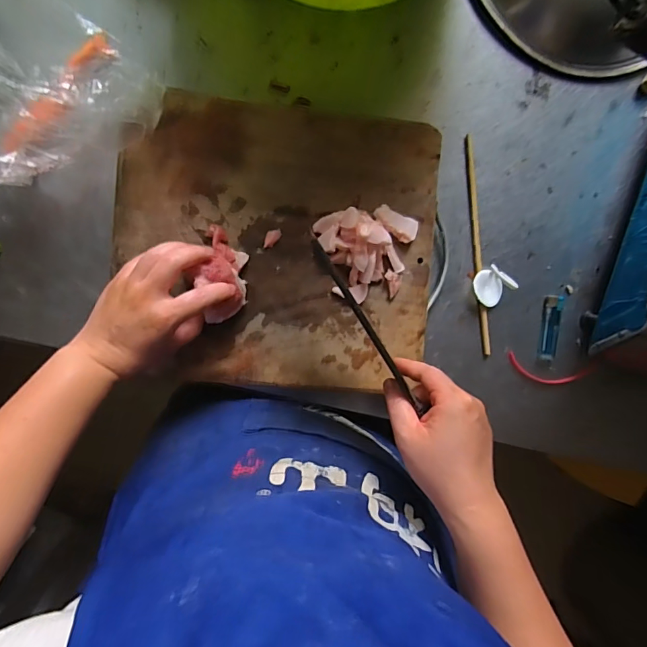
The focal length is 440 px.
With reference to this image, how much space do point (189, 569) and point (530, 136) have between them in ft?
1.913

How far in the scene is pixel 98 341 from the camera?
0.395 m

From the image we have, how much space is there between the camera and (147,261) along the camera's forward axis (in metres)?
0.397

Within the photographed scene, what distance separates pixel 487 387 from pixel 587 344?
5.24 inches

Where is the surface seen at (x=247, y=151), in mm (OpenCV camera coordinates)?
(-83, -187, 478)

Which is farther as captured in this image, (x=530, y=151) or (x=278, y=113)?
(x=530, y=151)

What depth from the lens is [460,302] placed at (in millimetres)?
542

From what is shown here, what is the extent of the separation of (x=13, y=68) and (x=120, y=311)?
213mm

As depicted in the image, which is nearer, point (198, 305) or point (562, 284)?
point (198, 305)

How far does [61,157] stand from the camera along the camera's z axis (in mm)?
445

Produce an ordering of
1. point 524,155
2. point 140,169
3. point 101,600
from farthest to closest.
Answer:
point 524,155, point 140,169, point 101,600

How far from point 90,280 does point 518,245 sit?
0.509 meters

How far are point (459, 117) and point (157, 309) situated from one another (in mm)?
417

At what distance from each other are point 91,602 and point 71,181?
0.441m

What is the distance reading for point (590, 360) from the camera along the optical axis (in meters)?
0.544

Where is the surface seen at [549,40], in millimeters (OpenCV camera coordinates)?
(303, -380, 588)

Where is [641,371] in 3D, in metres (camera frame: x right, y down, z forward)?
(0.387, 0.059, 0.534)

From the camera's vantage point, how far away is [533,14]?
582mm

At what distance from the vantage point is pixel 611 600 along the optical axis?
1.336 meters

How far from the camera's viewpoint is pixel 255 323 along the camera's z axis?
493 millimetres

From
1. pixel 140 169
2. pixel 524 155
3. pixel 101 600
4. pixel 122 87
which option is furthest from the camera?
pixel 524 155

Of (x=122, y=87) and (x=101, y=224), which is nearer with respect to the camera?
(x=122, y=87)

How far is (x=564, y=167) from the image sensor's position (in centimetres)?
54.8
